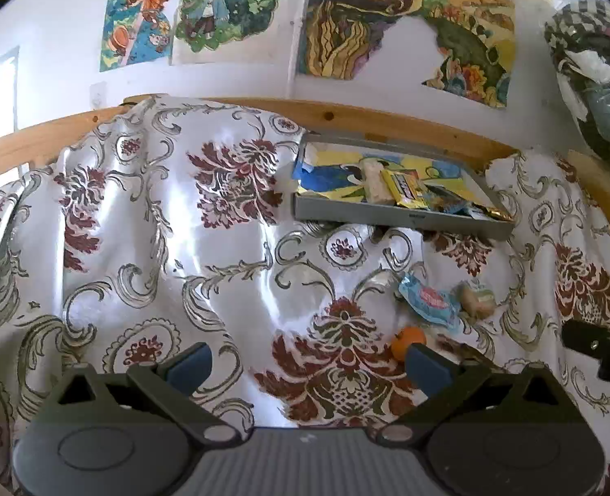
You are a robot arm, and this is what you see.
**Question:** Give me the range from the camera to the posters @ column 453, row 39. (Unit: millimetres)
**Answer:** 535 mm

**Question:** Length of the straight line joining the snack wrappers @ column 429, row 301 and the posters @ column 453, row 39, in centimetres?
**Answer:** 63.8 cm

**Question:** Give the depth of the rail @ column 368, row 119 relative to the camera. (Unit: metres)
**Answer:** 0.597 m

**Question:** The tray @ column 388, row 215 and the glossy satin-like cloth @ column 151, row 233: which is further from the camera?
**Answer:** the tray

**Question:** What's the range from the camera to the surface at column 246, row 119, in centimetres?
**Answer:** 48.6 cm

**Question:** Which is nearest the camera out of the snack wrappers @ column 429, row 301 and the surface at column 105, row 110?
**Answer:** the snack wrappers @ column 429, row 301

